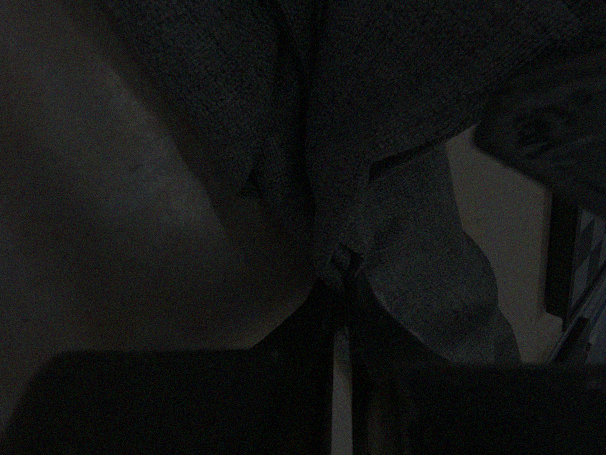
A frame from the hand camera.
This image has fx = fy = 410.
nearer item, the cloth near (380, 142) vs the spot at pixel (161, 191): the cloth near (380, 142)
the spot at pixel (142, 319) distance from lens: 11 cm
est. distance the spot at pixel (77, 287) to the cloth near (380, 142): 8 cm
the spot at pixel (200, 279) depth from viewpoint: 12 cm
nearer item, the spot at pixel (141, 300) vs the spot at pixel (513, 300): the spot at pixel (141, 300)
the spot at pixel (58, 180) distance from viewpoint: 9 cm
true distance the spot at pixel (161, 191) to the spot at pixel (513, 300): 27 cm
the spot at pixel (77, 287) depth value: 10 cm
